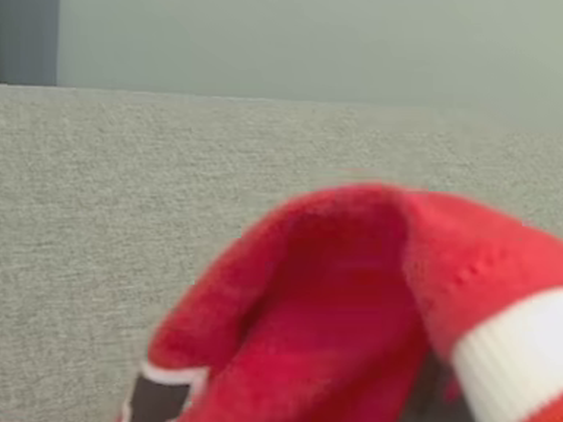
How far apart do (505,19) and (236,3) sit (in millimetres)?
289

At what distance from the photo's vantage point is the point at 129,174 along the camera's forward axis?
0.29 meters

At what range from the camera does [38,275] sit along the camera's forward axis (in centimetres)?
24.9

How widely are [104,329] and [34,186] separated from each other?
0.07 metres

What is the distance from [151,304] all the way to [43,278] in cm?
3.3

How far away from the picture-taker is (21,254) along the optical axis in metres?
0.25

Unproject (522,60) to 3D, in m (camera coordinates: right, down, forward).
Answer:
(0.279, -0.180, 0.813)

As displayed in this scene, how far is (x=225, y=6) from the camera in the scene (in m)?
0.67

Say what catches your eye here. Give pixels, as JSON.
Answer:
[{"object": "garment", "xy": [357, 282]}]

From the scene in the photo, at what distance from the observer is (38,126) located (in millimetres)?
303

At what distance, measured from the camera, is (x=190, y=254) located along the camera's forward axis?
0.881 ft

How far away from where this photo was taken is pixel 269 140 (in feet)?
1.09

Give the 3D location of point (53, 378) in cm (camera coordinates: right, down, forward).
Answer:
(-6.3, 4.9, 22.3)

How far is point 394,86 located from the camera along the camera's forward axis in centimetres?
79.4
